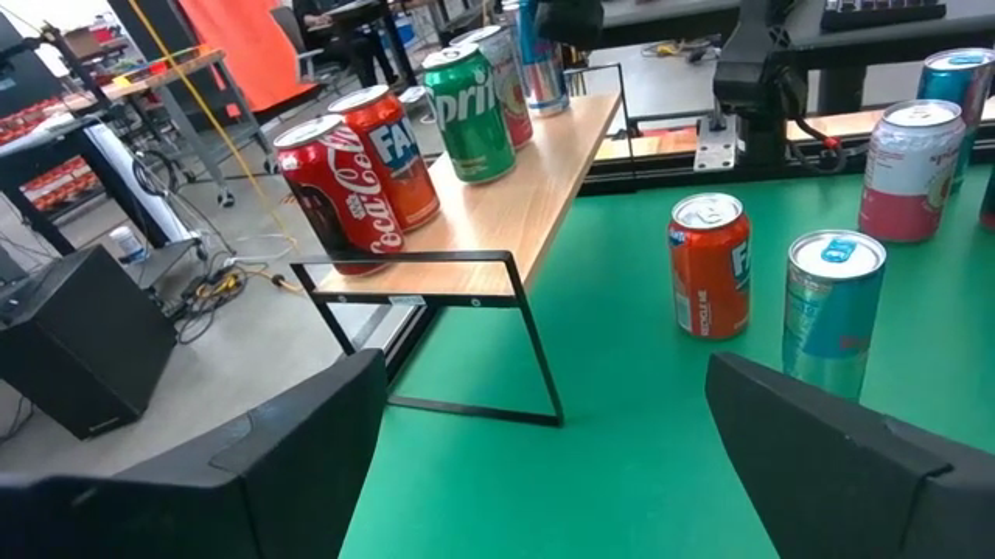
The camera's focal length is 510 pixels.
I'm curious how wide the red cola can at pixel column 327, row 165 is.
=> 0.063 metres.
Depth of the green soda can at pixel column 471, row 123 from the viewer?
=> 0.467 metres.
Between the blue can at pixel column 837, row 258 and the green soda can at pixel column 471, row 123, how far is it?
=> 0.313 metres.
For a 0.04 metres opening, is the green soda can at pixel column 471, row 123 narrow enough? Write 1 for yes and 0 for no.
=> 0
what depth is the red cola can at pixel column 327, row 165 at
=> 0.365 metres.
